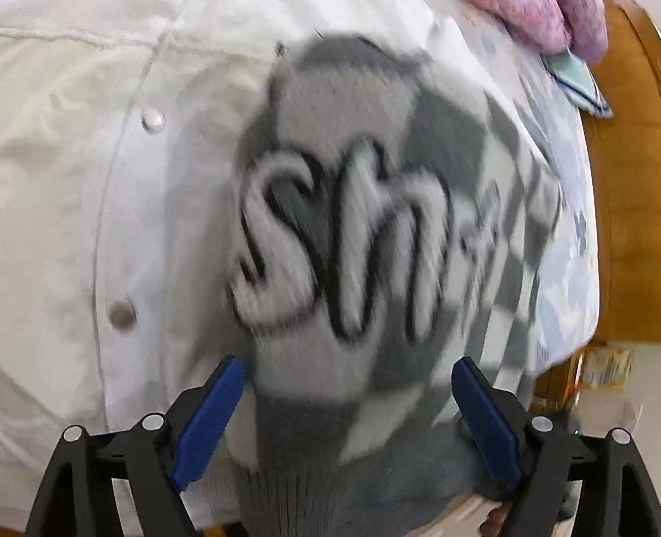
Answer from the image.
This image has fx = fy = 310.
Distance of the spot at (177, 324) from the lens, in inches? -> roughly 6.7 inches
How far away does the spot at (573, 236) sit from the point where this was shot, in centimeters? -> roughly 61.2 centimeters
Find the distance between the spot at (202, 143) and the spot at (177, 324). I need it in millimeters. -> roughly 113 millimeters
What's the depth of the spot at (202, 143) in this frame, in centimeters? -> roughly 17.4 centimeters
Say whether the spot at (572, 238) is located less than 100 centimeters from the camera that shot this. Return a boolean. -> true
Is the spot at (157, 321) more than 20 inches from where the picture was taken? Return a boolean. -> false
